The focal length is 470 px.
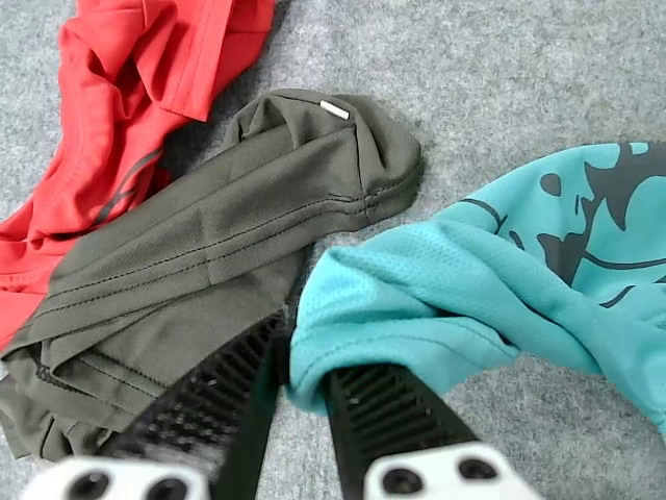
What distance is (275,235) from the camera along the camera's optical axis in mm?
228

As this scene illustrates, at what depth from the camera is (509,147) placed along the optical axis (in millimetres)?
231

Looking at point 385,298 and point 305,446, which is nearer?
point 385,298

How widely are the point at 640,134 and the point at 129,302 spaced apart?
0.244 metres

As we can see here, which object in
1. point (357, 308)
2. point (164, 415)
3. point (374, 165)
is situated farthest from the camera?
point (374, 165)

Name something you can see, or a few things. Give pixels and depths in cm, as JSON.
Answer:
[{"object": "olive shirt", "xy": [209, 261], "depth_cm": 21.7}, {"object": "red shirt", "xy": [136, 84], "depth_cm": 24.1}]

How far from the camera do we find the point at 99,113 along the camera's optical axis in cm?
23.0

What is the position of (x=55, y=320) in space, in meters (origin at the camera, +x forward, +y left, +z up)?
(0.210, 0.117, -0.033)

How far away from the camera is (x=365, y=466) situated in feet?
0.261

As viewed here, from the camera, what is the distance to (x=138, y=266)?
211mm

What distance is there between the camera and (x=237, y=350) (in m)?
0.114

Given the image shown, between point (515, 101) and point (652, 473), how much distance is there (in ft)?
0.586

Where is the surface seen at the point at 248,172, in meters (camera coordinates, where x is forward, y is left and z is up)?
(0.221, 0.034, 0.034)

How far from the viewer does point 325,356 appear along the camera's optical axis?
108 millimetres

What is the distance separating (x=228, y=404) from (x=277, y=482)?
178 mm

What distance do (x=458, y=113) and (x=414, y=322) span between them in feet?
0.509

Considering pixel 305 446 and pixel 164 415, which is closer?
pixel 164 415

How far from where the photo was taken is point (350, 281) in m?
0.117
